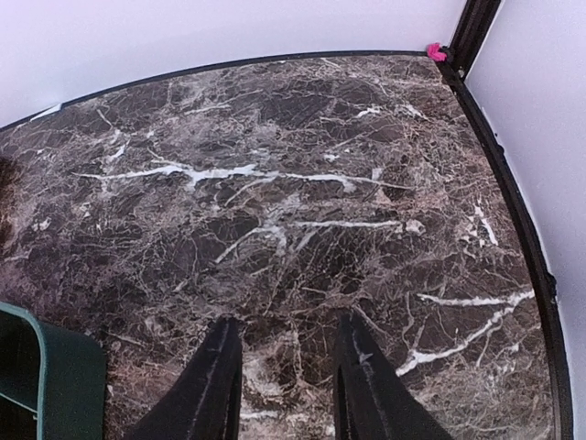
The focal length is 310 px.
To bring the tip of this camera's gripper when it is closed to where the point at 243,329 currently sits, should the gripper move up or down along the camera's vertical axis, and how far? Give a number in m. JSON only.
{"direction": "down", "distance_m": 0.047}

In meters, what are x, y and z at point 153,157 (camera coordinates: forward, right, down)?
(0.278, -0.125, -0.061)

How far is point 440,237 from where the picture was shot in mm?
235

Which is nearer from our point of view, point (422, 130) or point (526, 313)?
point (526, 313)

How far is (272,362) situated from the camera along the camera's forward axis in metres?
0.203

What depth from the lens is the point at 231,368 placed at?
0.070 m

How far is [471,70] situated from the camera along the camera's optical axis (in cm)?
35.8

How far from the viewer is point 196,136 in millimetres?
285

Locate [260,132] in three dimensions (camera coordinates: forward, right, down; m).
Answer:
(0.284, -0.022, -0.082)

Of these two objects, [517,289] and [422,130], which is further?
[422,130]

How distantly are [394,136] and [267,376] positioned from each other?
233mm

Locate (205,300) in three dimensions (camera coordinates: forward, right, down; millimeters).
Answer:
(223, -58, 59)

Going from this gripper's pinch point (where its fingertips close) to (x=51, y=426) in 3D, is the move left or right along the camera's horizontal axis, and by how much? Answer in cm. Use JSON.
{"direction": "left", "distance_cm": 13.5}

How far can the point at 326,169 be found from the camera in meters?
0.264

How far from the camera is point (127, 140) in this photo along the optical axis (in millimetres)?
290

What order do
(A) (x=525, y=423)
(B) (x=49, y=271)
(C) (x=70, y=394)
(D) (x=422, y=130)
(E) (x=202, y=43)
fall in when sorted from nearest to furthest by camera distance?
(C) (x=70, y=394) → (A) (x=525, y=423) → (B) (x=49, y=271) → (D) (x=422, y=130) → (E) (x=202, y=43)

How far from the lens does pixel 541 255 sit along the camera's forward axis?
0.258m

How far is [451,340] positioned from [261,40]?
0.368 m

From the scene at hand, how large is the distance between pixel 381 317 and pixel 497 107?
321 mm

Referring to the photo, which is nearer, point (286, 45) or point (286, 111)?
point (286, 111)

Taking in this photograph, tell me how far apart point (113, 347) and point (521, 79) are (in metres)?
0.494

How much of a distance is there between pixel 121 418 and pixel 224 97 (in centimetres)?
31.0

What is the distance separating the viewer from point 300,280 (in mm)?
226

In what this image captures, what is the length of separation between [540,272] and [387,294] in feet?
0.580

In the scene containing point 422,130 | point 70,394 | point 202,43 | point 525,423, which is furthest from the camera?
point 202,43

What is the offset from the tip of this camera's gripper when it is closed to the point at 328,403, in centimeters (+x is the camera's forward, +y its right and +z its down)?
(10.9, 2.9, 9.5)

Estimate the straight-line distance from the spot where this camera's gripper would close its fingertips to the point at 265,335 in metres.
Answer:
0.141
